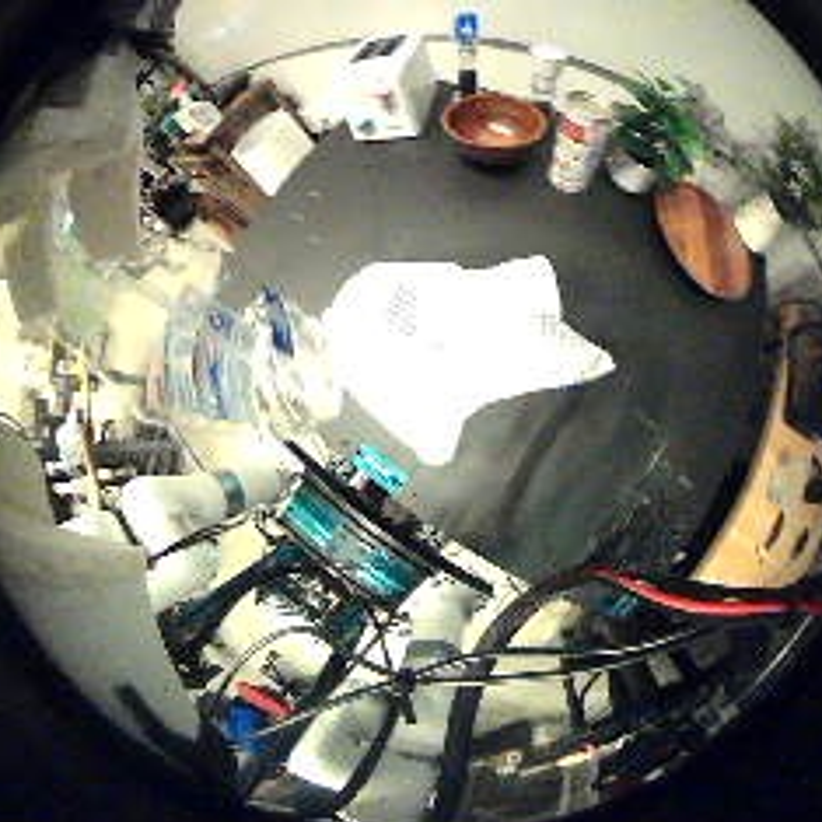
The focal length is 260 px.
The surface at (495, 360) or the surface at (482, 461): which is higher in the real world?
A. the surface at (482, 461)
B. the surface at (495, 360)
B. the surface at (495, 360)
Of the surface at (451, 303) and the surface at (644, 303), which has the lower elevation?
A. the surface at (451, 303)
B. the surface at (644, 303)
B. the surface at (644, 303)
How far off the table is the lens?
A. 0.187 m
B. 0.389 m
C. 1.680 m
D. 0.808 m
B. 0.389 m
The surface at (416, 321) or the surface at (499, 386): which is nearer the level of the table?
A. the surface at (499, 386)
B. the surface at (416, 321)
A. the surface at (499, 386)
